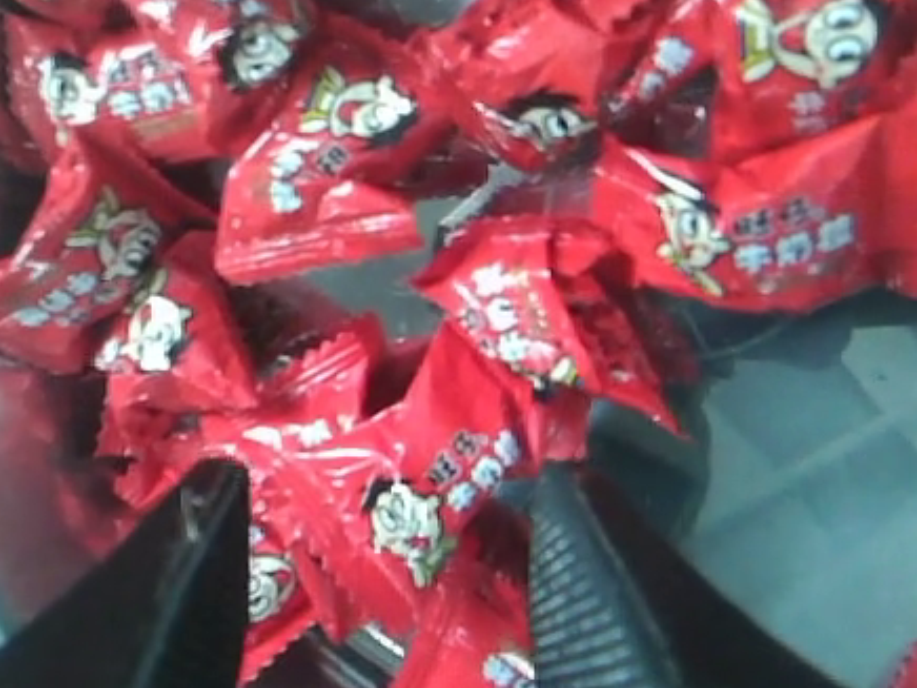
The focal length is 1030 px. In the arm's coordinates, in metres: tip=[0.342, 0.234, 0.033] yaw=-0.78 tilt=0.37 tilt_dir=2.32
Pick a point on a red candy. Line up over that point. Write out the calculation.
Red candy: pixel (415, 501)
Where the gripper would land: (459, 436)
Offset right in the picture ≈ -0.004 m
Offset up in the picture ≈ -0.008 m
Picture right, in the arm's axes = (cos(yaw), sin(yaw)) = (cos(-0.78), sin(-0.78)) = (0.711, -0.703)
Picture up, in the arm's axes = (-sin(yaw), cos(yaw)) = (0.703, 0.711)
Move = offset right × picture right + offset up × picture up = -0.004 × (0.711, -0.703) + (-0.008) × (0.703, 0.711) = (-0.008, -0.003) m
New position = tip + move = (0.342, 0.234) + (-0.008, -0.003) = (0.334, 0.231) m
Distance to move = √((-0.008)² + (-0.003)²) = 0.009 m
Lined up before moving (within 0.02 m)? 0.009 < 0.02, so yes
